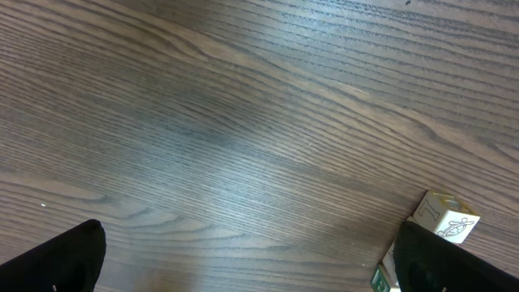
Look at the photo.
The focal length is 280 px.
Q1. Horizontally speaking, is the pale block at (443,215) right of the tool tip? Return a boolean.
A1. true

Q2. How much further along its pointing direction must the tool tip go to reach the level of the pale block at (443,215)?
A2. about 10.7 centimetres

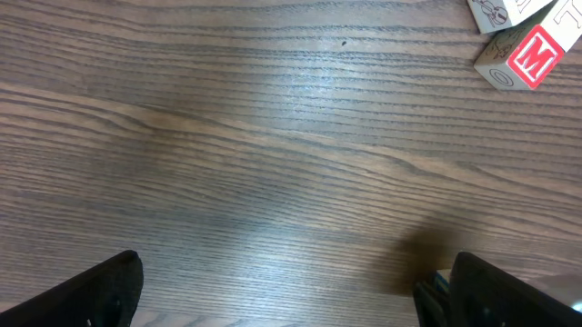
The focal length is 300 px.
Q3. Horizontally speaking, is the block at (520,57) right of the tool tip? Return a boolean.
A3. true

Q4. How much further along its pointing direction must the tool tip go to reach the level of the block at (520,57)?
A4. about 12.8 centimetres

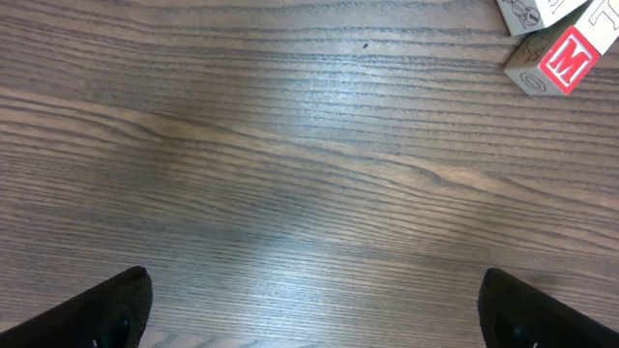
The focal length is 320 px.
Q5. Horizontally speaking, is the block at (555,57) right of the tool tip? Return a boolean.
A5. true

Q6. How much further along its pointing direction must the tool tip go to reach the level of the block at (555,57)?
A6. about 12.8 centimetres

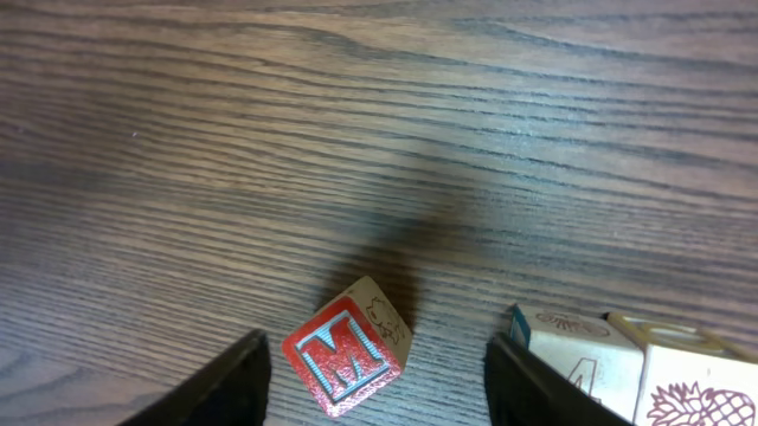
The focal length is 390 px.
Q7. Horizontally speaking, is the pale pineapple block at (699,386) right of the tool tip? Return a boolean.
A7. true

